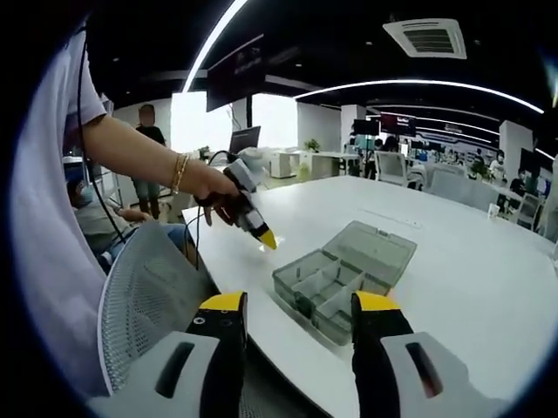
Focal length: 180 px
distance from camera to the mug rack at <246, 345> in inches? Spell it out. Not in this picture.
Find a distant screen and give the pixel. <397, 122>
What's the distance to the point at <265, 354> from the camera position in inches? Spell it out. Eight inches.
quick q: the point at <407, 302> farther from cam than the dark hanging sign at <235, 74>? No.
